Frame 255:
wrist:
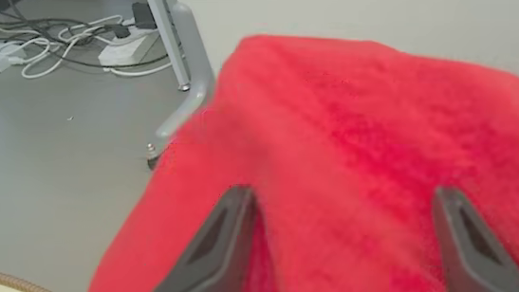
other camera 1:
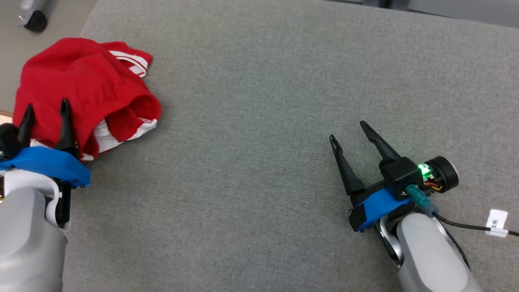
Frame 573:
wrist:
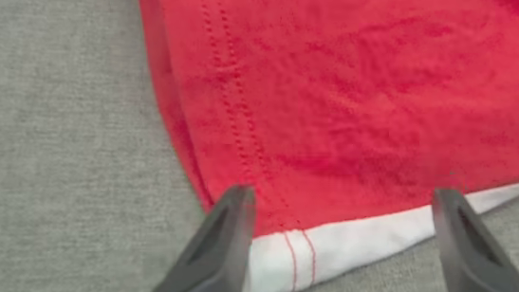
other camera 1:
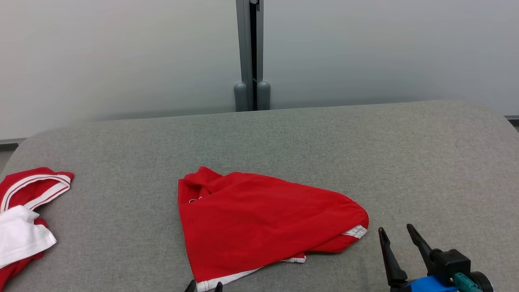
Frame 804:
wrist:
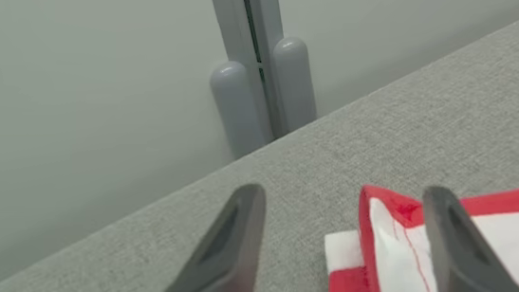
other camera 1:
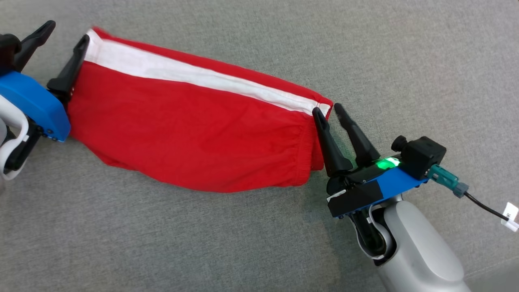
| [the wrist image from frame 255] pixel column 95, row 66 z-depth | 120.2 cm. |
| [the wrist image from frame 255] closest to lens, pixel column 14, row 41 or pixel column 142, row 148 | Pixel column 142, row 148. |
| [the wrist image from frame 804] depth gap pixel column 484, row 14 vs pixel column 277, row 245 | 37.3 cm. |
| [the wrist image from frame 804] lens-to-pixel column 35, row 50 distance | 38.5 cm. |
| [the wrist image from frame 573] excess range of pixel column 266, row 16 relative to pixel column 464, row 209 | 5.7 cm. |
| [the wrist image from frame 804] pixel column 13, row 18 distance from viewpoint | 36.7 cm. |
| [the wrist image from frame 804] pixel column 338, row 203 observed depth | 19.2 cm. |
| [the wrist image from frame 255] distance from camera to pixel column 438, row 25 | 60.5 cm. |
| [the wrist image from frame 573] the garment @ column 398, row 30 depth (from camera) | 14.8 cm. |
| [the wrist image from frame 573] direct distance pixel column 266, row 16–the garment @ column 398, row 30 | 4.3 cm. |
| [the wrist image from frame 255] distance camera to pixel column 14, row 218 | 89.8 cm. |
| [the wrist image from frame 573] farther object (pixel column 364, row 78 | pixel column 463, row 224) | Pixel column 364, row 78. |
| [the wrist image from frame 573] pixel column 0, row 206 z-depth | 13.2 cm. |
